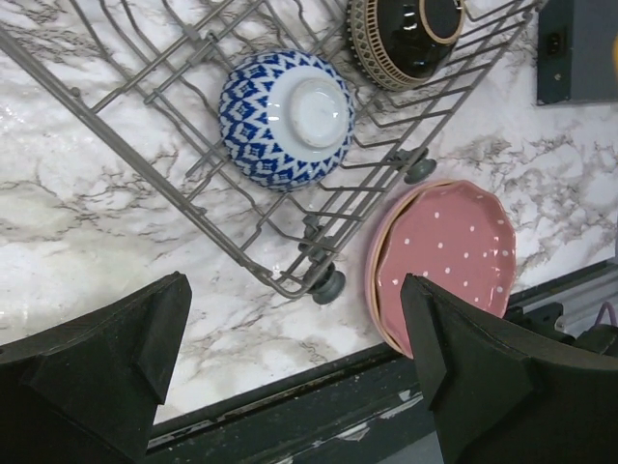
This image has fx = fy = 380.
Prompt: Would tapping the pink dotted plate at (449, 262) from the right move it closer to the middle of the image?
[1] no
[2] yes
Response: 2

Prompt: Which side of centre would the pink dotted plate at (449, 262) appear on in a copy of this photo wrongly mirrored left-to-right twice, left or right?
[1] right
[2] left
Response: 1

